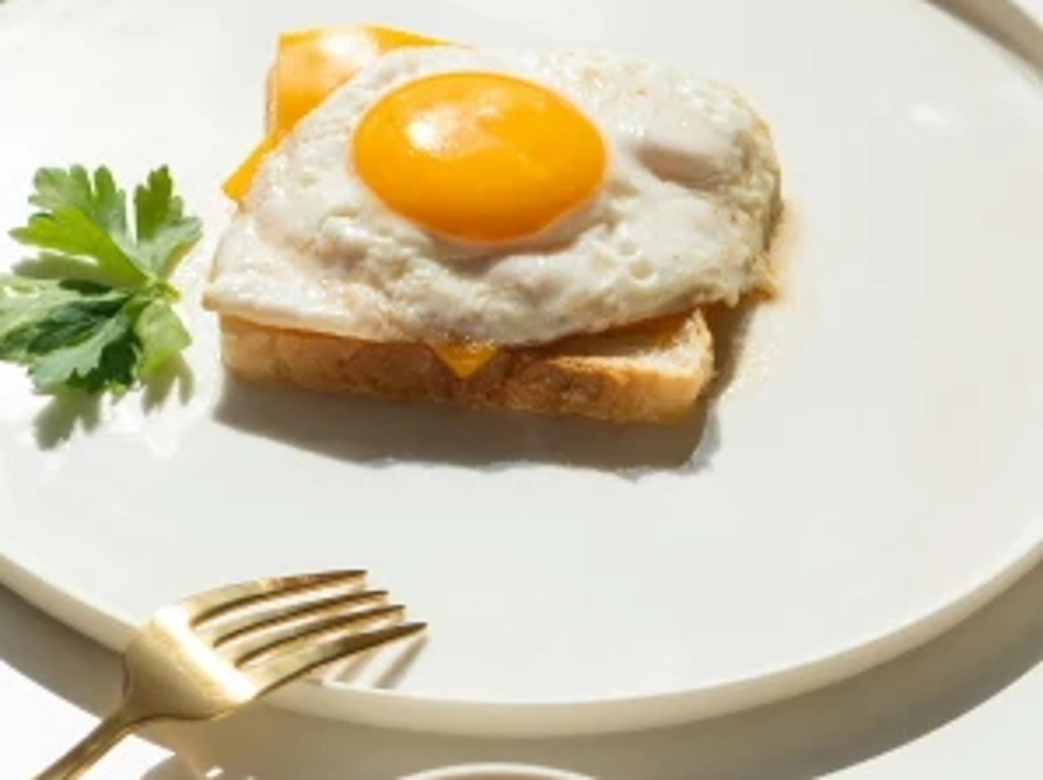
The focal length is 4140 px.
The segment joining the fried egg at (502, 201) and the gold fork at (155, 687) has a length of 134 mm.
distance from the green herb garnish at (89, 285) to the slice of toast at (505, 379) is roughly 84 mm
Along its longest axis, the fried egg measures 107 mm.
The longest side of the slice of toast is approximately 93 mm.
